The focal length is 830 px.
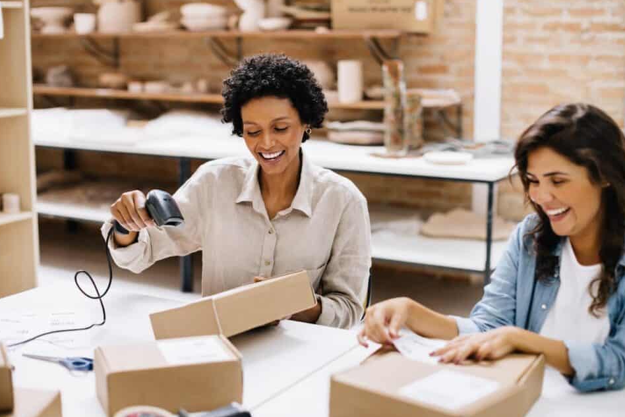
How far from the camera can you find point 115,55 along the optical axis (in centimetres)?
539

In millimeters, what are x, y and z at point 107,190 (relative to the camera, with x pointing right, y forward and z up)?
(-1277, 5123, 115)

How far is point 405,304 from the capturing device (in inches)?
66.3

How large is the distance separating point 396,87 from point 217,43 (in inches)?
60.4

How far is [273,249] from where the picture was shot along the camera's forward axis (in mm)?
2119

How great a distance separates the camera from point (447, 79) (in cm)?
430

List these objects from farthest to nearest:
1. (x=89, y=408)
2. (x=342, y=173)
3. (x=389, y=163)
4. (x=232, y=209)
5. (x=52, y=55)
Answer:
(x=52, y=55)
(x=342, y=173)
(x=389, y=163)
(x=232, y=209)
(x=89, y=408)

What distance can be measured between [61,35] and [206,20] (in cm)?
111

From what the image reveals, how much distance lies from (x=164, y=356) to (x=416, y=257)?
2.40 metres

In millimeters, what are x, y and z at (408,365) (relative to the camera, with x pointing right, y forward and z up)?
(161, 1384, -263)

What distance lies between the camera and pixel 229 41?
4.93 metres

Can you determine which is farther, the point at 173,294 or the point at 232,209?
the point at 173,294

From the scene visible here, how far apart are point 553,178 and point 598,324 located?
0.32 metres

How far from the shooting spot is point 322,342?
1.77 meters

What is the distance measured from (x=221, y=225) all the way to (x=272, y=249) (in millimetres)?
157

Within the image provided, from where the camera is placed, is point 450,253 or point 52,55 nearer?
point 450,253

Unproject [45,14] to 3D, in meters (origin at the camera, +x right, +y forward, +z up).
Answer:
(-1.69, 5.22, 1.23)

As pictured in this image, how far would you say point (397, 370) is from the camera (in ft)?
4.44

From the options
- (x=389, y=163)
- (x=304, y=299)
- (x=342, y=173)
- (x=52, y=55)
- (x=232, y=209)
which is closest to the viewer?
(x=304, y=299)

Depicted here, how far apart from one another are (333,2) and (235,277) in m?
2.39

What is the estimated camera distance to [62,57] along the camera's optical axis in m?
5.59

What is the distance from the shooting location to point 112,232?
205cm

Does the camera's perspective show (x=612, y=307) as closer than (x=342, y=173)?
Yes
